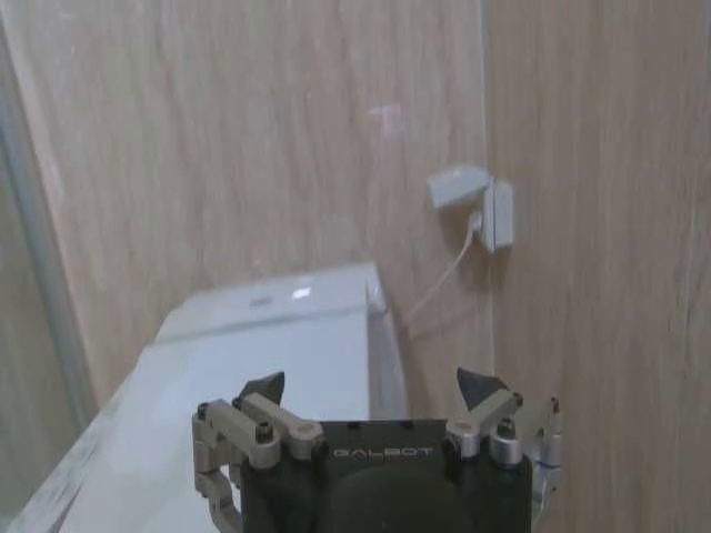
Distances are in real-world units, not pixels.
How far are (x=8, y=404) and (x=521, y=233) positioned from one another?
45.21 inches

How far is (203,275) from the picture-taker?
88.5 centimetres

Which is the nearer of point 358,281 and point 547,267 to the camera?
point 547,267

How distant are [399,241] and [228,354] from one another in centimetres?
45.8

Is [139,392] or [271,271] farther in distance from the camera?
[271,271]

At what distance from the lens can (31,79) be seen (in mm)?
836

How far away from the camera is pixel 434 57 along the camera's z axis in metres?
0.797

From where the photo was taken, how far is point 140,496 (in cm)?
43.2

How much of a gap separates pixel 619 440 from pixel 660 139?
0.264 metres

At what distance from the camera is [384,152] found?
836mm

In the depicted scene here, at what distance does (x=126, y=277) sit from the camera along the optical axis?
88.8cm

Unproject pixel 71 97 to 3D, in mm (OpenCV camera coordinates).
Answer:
(-670, -304, 837)

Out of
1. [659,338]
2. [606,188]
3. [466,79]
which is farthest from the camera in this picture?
[466,79]

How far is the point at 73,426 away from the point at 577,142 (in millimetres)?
1220

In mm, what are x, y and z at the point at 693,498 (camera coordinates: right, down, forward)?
(309, 157, 327)

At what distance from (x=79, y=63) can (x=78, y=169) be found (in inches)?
7.14

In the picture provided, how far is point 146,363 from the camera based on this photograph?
0.582 meters

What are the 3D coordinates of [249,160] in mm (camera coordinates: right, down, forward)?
(-255, -194, 844)

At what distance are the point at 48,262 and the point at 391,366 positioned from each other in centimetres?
87.5

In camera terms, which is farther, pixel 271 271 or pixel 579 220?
pixel 271 271

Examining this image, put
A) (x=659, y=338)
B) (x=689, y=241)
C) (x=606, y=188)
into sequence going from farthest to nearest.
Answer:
(x=606, y=188) > (x=659, y=338) > (x=689, y=241)

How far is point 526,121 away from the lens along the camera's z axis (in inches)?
23.71

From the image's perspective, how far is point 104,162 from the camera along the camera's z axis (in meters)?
0.857
